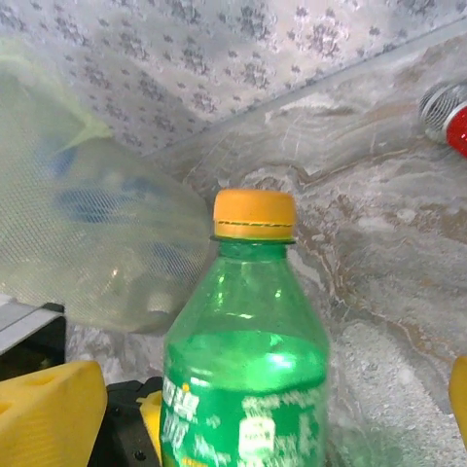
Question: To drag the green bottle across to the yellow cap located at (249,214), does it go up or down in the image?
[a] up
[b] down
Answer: a

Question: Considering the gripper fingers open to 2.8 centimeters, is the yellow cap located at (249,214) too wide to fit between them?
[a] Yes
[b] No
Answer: b

